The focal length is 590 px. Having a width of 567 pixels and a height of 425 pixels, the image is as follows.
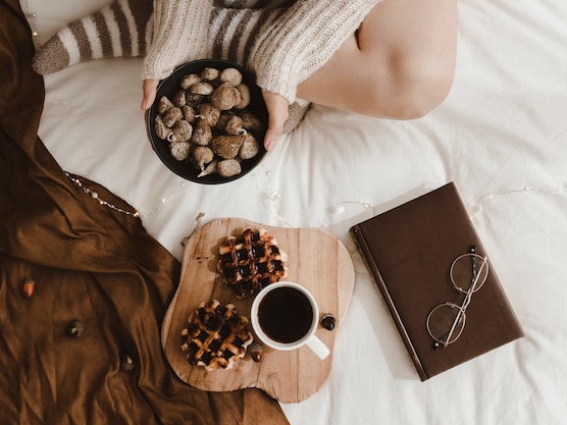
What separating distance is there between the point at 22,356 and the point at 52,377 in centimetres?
6

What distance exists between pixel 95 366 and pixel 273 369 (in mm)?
270

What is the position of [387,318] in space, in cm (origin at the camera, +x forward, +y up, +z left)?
(93, -17, -16)

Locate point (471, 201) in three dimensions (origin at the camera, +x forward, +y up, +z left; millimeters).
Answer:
(951, 18, -303)

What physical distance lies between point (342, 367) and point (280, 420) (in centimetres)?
12

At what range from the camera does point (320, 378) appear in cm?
89

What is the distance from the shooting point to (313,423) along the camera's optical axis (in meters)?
0.91

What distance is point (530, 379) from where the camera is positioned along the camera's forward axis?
90 centimetres

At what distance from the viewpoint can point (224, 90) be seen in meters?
0.75

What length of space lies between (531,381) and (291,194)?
0.47 metres

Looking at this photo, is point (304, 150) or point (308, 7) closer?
point (308, 7)

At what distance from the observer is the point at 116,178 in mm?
964

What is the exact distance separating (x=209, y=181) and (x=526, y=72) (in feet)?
1.79

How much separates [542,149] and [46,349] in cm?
83

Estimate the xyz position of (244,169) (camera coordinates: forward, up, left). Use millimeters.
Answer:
(782, 56, 51)

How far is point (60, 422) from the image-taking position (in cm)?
88

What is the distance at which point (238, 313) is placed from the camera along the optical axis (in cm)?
90

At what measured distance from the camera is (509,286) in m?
0.93

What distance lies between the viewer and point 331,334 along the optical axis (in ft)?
2.94
